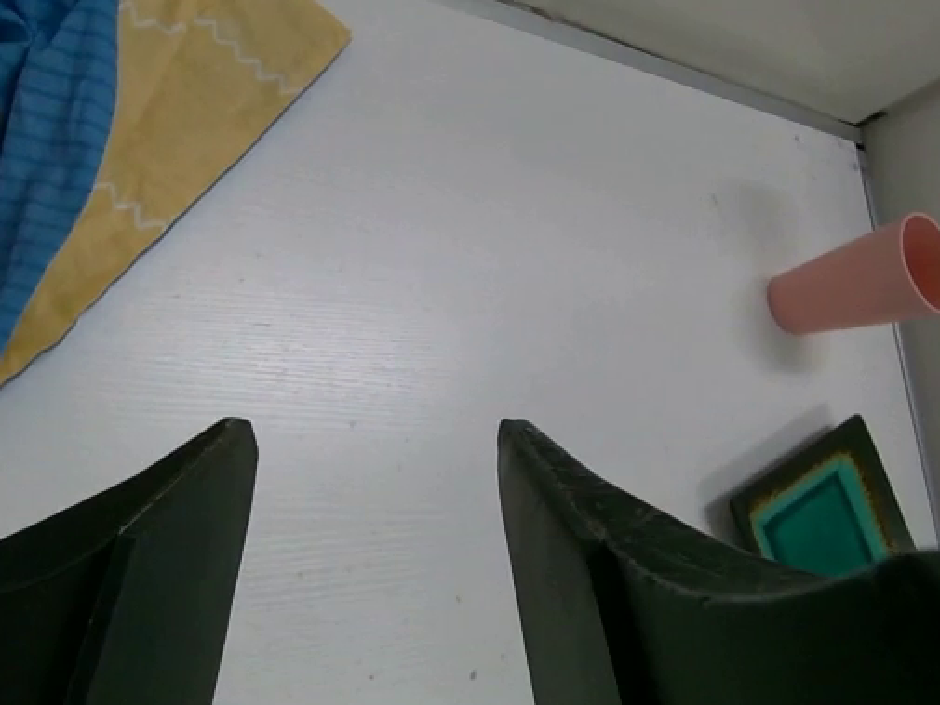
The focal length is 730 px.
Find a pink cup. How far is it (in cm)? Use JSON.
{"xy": [898, 272], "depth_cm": 56.7}
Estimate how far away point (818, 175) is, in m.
0.771
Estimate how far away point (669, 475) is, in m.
0.569
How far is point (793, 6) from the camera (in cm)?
65.5
